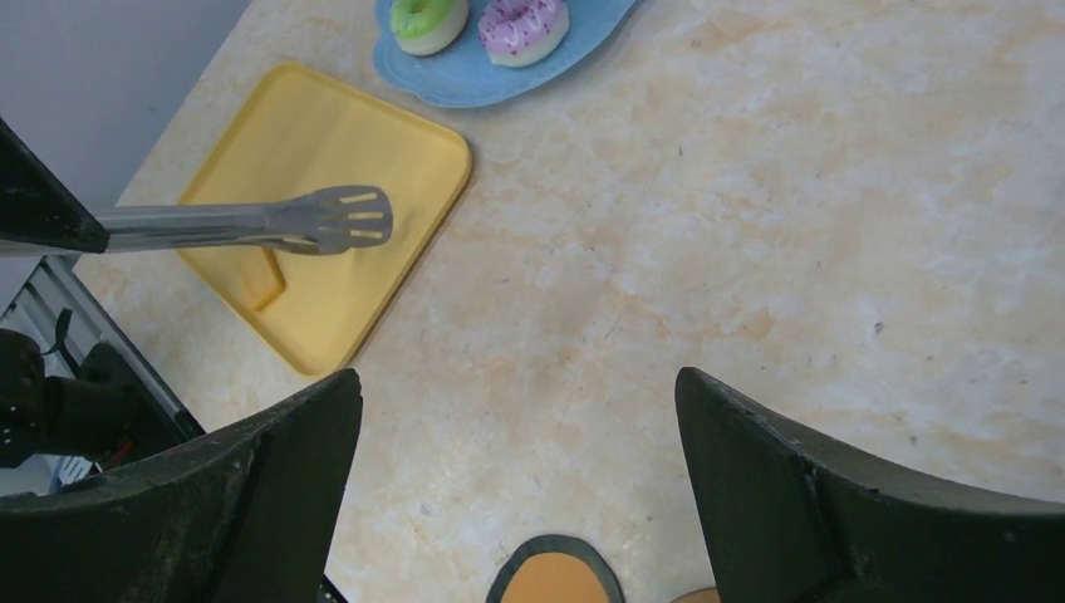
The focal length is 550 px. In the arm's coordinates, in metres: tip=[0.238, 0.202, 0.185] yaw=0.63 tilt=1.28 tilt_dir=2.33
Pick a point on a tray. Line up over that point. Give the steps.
Tray: at (315, 137)
Spot straight below the gripper: (652, 451)
Offset right in the picture ≈ -0.285 m
Offset up in the picture ≈ 0.296 m
Picture right, in the arm's axes = (cos(yaw), sin(yaw)) = (cos(0.63), sin(0.63)) = (0.808, 0.589)
Picture up, in the arm's axes = (-sin(yaw), cos(yaw)) = (-0.589, 0.808)
Move = offset right * picture right + offset up * picture up = -0.285 * (0.808, 0.589) + 0.296 * (-0.589, 0.808) = (-0.405, 0.071) m
Target = tip + move = (0.238, 0.202) + (-0.405, 0.071) = (-0.167, 0.273) m
Length of the move = sqrt((-0.405)^2 + 0.071^2) = 0.411 m
Lined up before the move (within 0.02 m)? 0.411 >= 0.02, so no
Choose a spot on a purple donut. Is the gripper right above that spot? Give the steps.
Purple donut: at (526, 34)
Spot straight below the gripper: (652, 451)
Offset right in the picture ≈ -0.058 m
Offset up in the picture ≈ 0.294 m
Picture right, in the arm's axes = (cos(yaw), sin(yaw)) = (cos(0.63), sin(0.63)) = (0.808, 0.589)
Picture up, in the arm's axes = (-sin(yaw), cos(yaw)) = (-0.589, 0.808)
Move = offset right * picture right + offset up * picture up = -0.058 * (0.808, 0.589) + 0.294 * (-0.589, 0.808) = (-0.220, 0.203) m
Target = tip + move = (0.238, 0.202) + (-0.220, 0.203) = (0.018, 0.405) m
Length of the move = sqrt((-0.220)^2 + 0.203^2) = 0.299 m
Lined up (within 0.02 m)? 0.299 >= 0.02, so no
